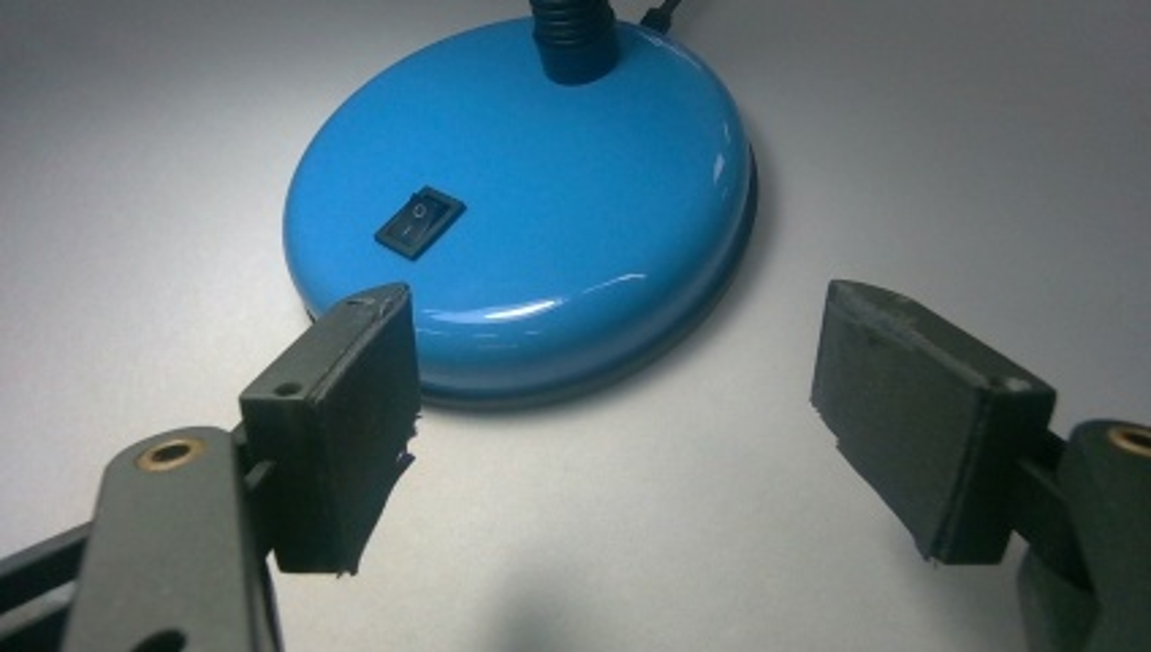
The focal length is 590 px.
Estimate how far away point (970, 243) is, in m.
0.155
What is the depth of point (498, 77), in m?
0.184
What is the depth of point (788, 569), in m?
0.122
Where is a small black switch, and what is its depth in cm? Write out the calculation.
Location: (416, 224)
Endpoints: (394, 248), (446, 196)
Span in pixels = sqrt((446 - 394)^2 + (248 - 196)^2) = 74 px
Actual span: about 2.0 cm
Depth = focal length * actual span / span in pixels = 590 * 2.0 / 74 = 15.9 cm
